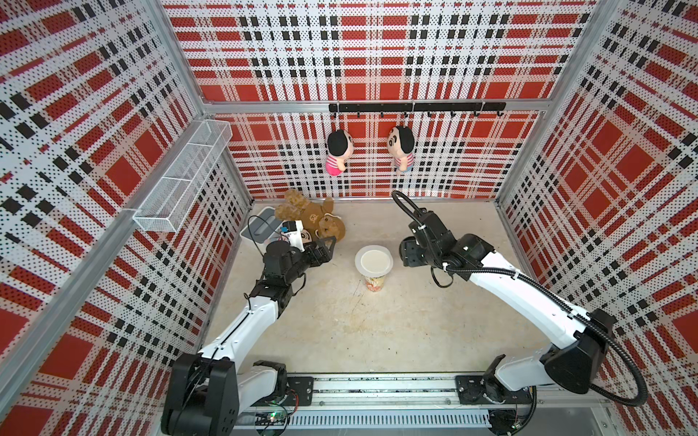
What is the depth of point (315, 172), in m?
1.180
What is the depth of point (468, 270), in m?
0.507
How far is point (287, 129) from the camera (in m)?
1.007
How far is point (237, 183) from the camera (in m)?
1.154
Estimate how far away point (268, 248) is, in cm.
64.3
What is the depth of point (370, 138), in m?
1.047
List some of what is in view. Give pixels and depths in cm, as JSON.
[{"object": "pink hanging plush doll", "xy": [340, 145], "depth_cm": 94.5}, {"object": "blue hanging plush doll", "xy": [400, 139], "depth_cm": 93.4}, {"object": "white wire mesh shelf", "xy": [204, 145], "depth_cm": 83.6}]
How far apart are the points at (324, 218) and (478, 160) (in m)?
0.696
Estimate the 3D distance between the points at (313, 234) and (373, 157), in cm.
41.0
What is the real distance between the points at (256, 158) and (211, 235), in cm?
35.7
